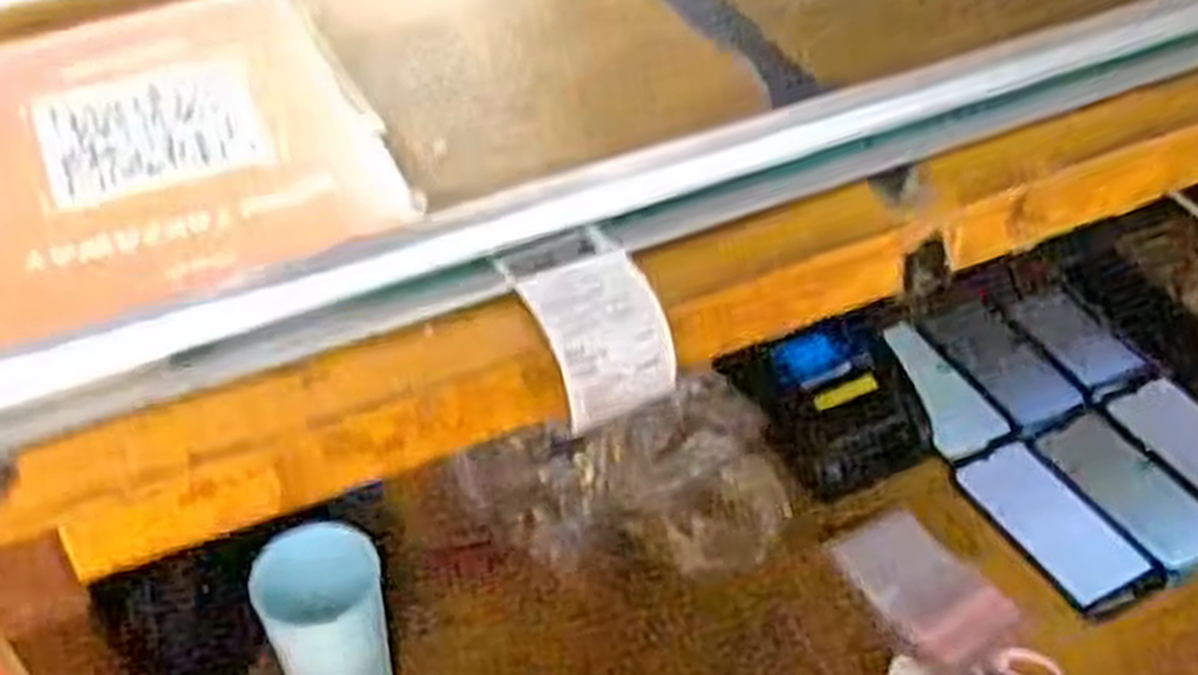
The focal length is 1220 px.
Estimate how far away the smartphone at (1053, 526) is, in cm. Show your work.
Opposite edges: (984, 457), (1124, 597)
Real size parallel to the image plane ~ 15.6 cm
Size in the image = sqrt((1124 - 984)**2 + (597 - 457)**2) = 198 px
Distance = focal length * real size / size in the image = 1220 * 15.6 / 198 = 96.1 cm
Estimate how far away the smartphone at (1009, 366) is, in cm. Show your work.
Opposite edges: (948, 311), (1059, 417)
Real size parallel to the image plane ~ 13.3 cm
Size in the image = sqrt((1059 - 948)**2 + (417 - 311)**2) = 153 px
Distance = focal length * real size / size in the image = 1220 * 13.3 / 153 = 106.1 cm
